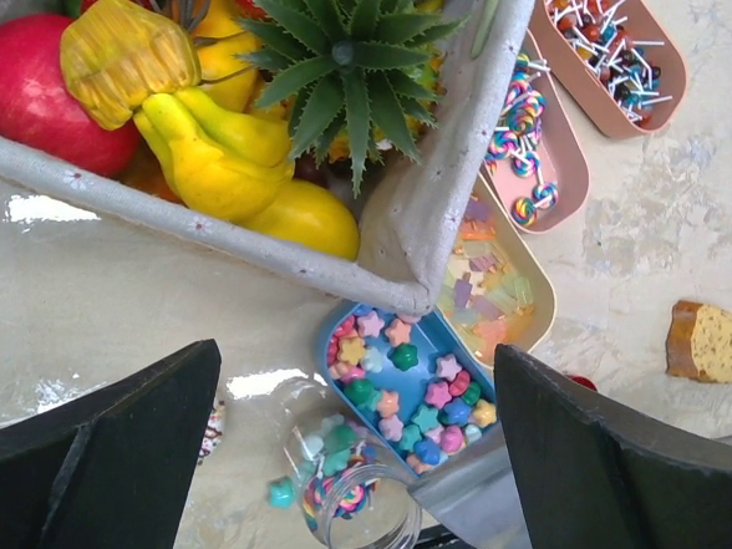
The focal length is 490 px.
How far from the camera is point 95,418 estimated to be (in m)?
0.087

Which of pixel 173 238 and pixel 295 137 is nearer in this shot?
pixel 295 137

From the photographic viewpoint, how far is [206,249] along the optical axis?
374mm

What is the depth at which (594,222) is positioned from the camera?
1.624ft

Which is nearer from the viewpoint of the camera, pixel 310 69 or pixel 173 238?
pixel 310 69

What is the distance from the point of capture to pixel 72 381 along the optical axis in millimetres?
347

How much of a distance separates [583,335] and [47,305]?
1.558 feet

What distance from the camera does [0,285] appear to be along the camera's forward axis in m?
0.331

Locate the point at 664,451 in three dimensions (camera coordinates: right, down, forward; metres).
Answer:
(0.043, 0.025, 0.068)

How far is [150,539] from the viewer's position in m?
0.104

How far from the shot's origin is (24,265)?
0.335 meters

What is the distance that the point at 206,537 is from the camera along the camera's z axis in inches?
15.01

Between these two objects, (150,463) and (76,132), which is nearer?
(150,463)

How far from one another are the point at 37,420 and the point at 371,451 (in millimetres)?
293

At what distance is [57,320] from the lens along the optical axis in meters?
0.343

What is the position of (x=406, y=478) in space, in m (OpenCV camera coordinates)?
(0.027, 0.137, 0.324)

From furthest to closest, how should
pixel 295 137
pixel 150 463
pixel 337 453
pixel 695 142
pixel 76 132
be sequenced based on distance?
pixel 695 142 → pixel 337 453 → pixel 76 132 → pixel 295 137 → pixel 150 463

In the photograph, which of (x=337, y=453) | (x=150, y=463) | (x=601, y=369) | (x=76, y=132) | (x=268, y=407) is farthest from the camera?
(x=601, y=369)

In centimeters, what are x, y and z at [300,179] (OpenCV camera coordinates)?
(-4.6, -6.7, 34.7)

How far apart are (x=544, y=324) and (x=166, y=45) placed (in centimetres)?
36.2

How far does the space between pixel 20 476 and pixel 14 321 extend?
0.330 m

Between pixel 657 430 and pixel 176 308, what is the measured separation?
346 millimetres

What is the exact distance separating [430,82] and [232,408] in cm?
28.0
